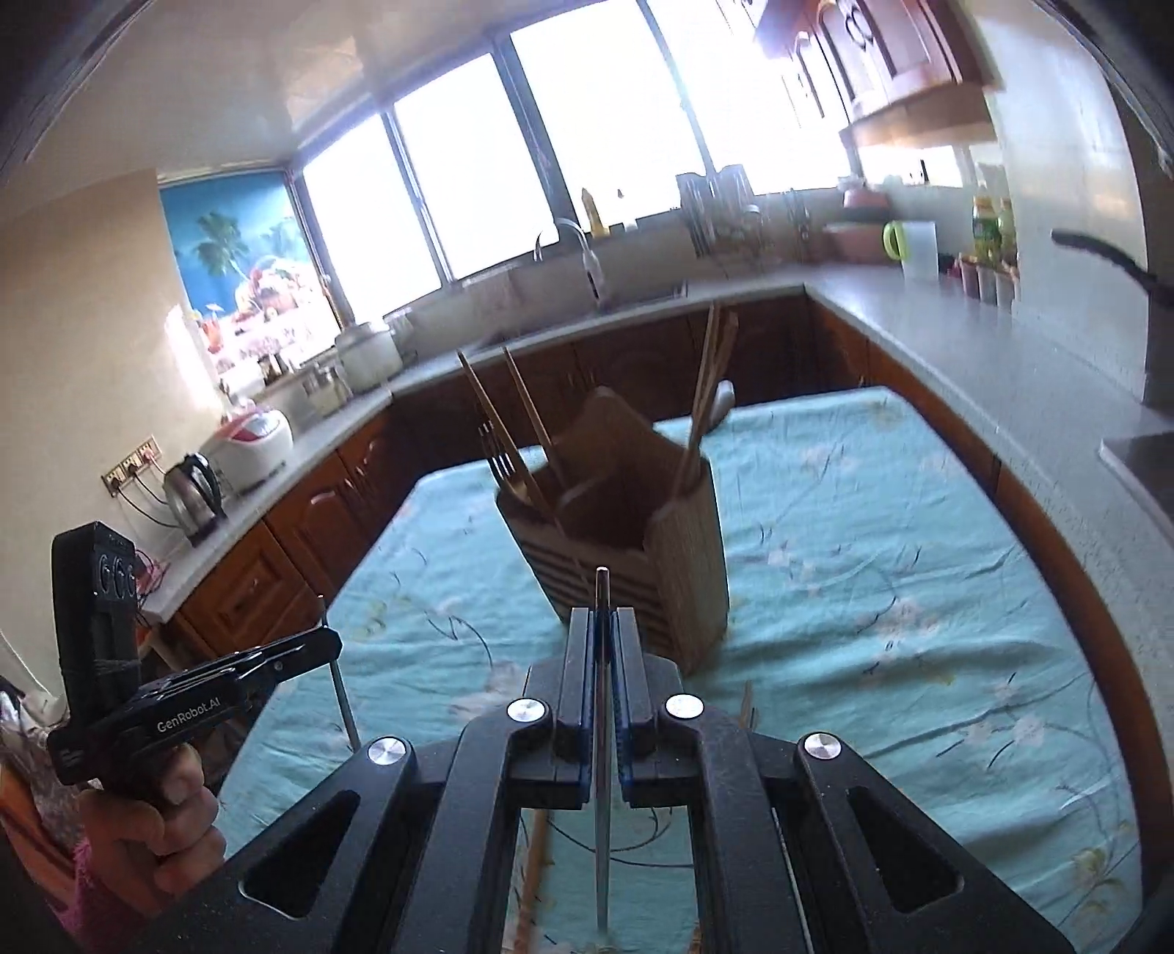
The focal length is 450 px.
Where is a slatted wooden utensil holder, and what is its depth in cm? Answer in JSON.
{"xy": [621, 518], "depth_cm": 30.8}
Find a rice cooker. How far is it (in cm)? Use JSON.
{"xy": [246, 452], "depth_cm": 102.2}
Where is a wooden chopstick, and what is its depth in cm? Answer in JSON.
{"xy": [560, 475], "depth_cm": 35.1}
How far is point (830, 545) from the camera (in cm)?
35.9
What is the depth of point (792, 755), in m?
0.061
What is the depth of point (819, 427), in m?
0.519
